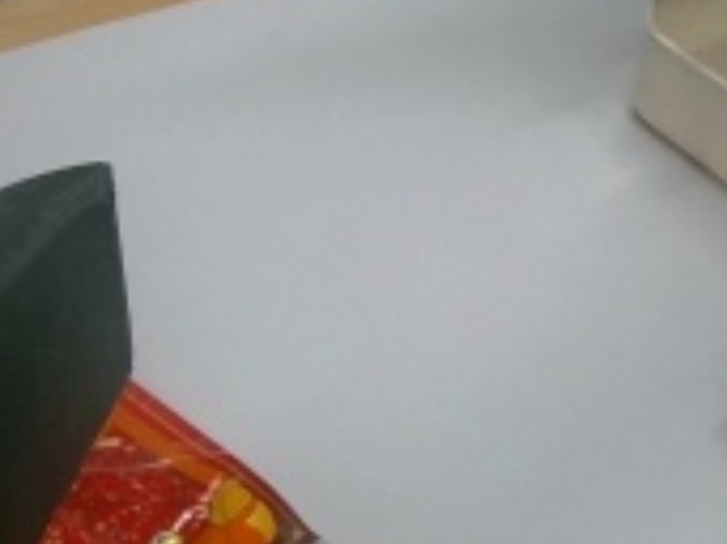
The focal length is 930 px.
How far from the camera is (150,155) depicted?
39.5 cm

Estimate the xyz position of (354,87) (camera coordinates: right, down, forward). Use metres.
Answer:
(-0.003, -0.089, 0.444)

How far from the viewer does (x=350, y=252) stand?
0.37 metres

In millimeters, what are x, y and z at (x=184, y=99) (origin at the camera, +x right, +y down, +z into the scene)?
(-80, -78, 423)

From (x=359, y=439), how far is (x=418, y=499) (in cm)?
2.9

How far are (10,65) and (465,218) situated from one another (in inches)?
8.60

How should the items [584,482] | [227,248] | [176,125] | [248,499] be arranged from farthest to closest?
[176,125], [227,248], [584,482], [248,499]

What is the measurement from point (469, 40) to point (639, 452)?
0.830ft

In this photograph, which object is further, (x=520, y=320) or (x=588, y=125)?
(x=588, y=125)

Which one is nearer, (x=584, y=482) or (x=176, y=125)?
(x=584, y=482)

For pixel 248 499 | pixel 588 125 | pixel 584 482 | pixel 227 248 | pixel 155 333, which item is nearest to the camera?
pixel 248 499

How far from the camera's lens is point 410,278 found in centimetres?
35.9

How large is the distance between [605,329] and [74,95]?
0.825ft

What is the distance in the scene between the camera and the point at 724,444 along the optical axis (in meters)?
0.32

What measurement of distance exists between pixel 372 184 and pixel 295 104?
63mm

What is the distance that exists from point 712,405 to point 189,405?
186 millimetres

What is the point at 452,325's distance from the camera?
1.133ft

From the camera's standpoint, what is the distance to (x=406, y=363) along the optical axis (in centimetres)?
33.1

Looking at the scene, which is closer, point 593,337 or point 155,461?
point 155,461

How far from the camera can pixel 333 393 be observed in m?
0.32

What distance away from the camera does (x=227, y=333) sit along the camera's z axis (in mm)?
332

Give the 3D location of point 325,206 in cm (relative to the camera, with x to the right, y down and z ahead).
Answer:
(-1.5, -2.7, 38.4)

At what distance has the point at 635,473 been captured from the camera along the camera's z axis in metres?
0.31
